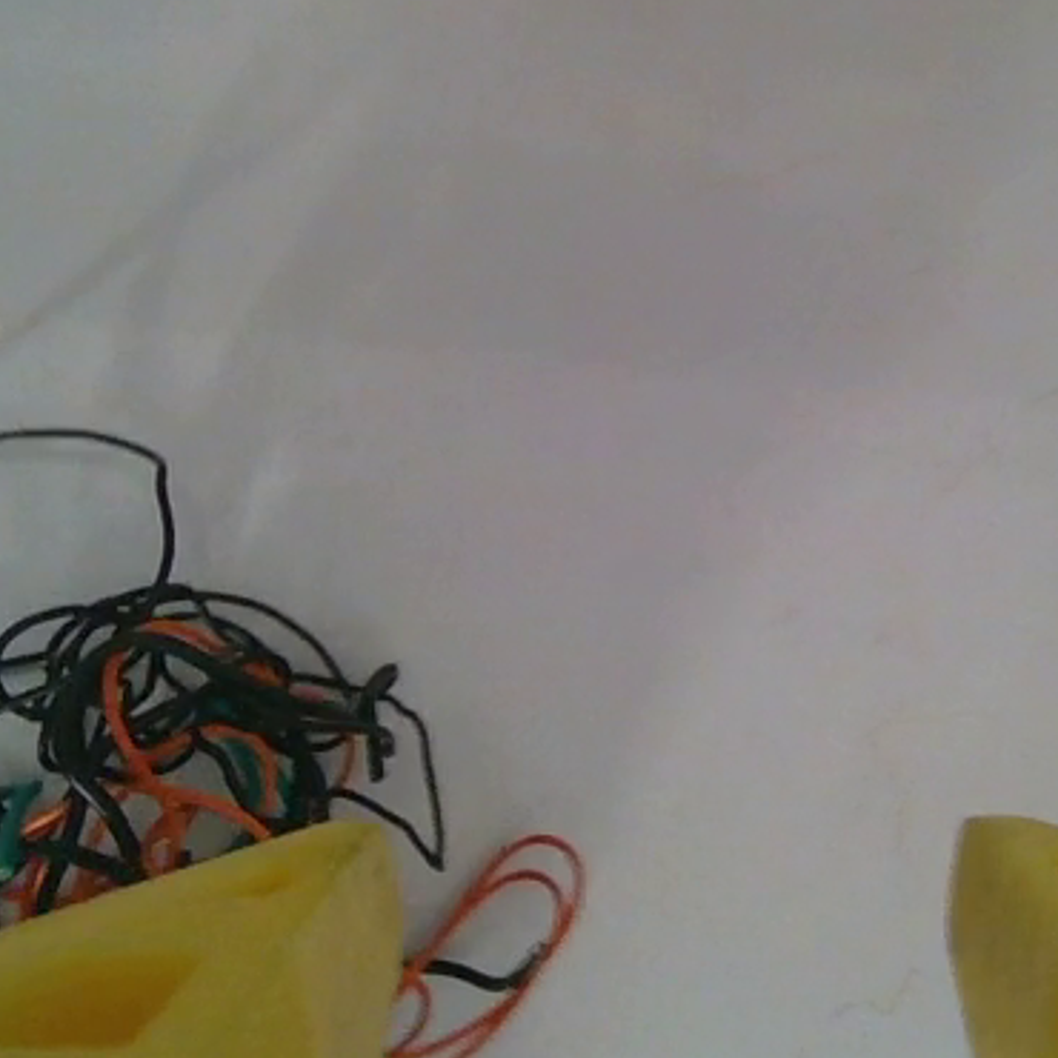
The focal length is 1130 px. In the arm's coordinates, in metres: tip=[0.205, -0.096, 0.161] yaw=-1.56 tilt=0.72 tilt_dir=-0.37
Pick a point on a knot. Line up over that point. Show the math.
Knot: pixel (55, 759)
Going straight down, the gripper lands at: (452, 772)
Gap right in the picture ~ -0.070 m
Gap up in the picture ~ 0.005 m
Picture right, in the arm's axes = (cos(yaw), sin(yaw)) = (cos(-1.56), sin(-1.56)) = (0.011, -1.000)
Picture up, in the arm's axes = (-sin(yaw), cos(yaw)) = (1.000, 0.011)
Move = gap right * picture right + gap up * picture up = -0.070 * (0.011, -1.000) + 0.005 * (1.000, 0.011) = (0.004, 0.070) m
New position = tip + move = (0.205, -0.096) + (0.004, 0.070) = (0.209, -0.026) m
Length of the move = sqrt(0.004**2 + 0.070**2) = 0.070 m
Lined up to begin with (within 0.02 m)? 0.070 >= 0.02, so no
